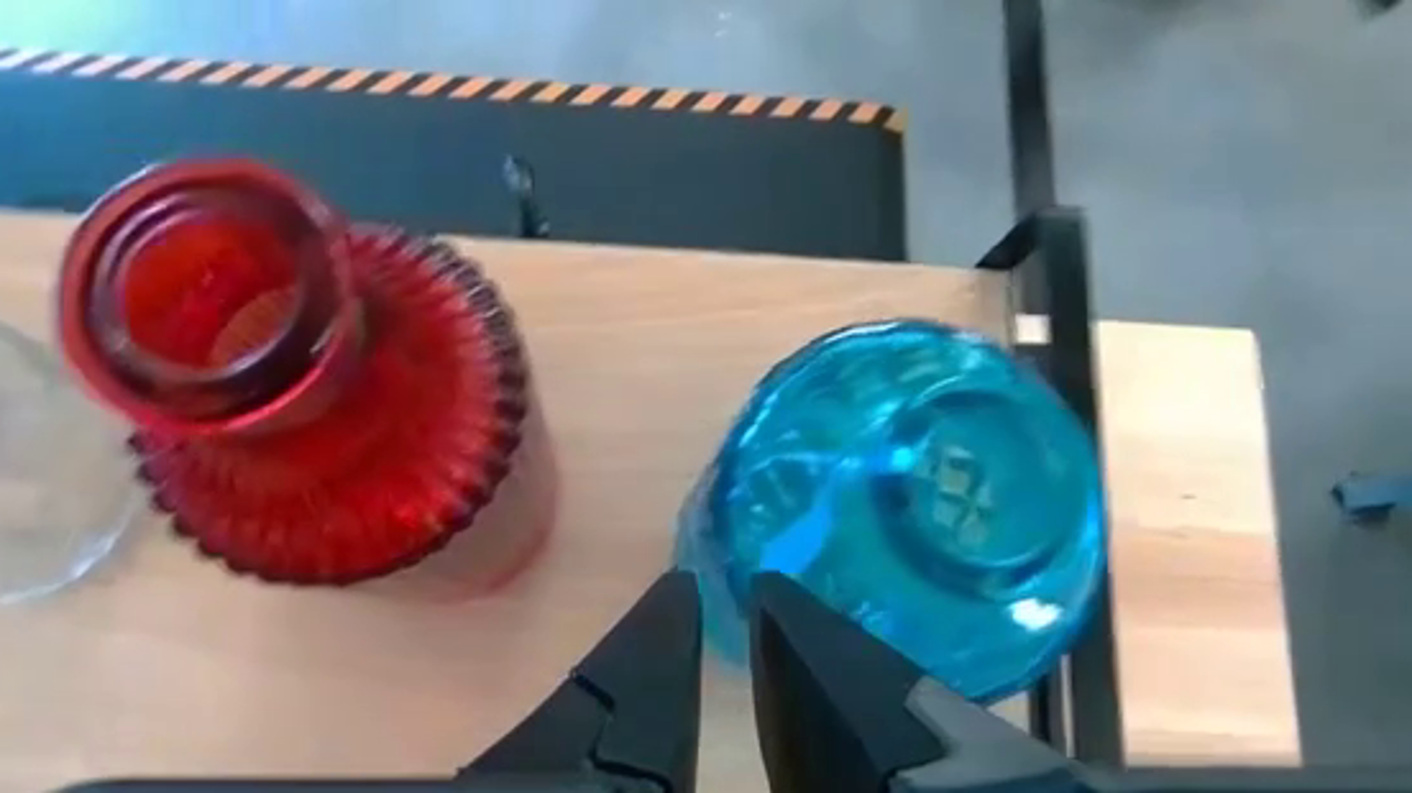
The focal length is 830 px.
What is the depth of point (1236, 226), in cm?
134.4
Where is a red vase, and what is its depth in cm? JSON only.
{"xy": [298, 344], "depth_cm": 8.5}
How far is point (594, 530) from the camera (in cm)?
20.9
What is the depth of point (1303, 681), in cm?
118.4
